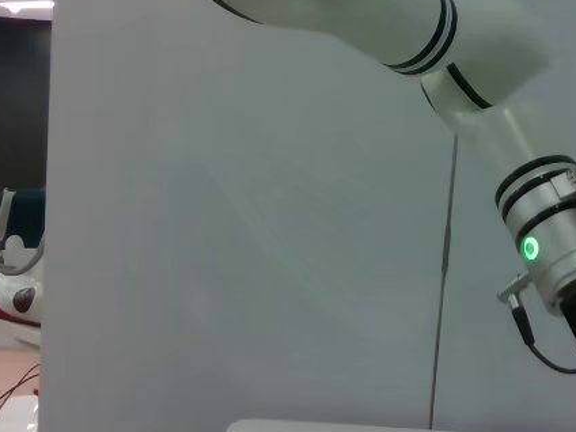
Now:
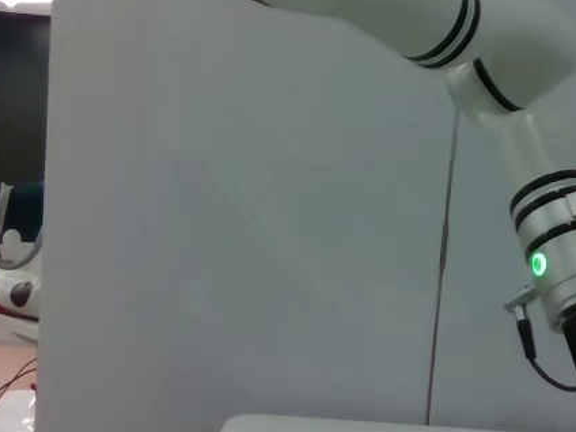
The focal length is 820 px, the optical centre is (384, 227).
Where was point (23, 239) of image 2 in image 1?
[26, 245]
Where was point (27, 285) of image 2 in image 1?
[30, 291]
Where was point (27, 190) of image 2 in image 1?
[29, 196]
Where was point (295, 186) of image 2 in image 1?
[296, 191]
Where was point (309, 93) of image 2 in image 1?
[309, 97]
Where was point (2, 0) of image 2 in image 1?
[5, 6]
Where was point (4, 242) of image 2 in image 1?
[7, 248]
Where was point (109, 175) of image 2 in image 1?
[110, 181]
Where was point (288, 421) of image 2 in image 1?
[290, 426]
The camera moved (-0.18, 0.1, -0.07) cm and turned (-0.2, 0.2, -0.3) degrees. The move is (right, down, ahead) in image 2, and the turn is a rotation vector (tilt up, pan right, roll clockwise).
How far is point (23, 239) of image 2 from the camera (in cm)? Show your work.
Same point in image 1: (26, 245)
Lens distortion: small
Without the rotation = (26, 245) rotated by (0.2, -0.2, 0.3) degrees = (23, 240)
Parallax in y = 240 - 239 = 1 px, too small to triangulate
Depth ≈ 110.7 cm
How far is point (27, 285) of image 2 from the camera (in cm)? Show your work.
Same point in image 1: (30, 291)
Lens distortion: small
Without the rotation = (30, 291) rotated by (0.2, -0.2, 0.3) degrees = (26, 286)
Parallax in x = 26 - 27 = -1 px, too small to triangulate
Depth ≈ 108.9 cm
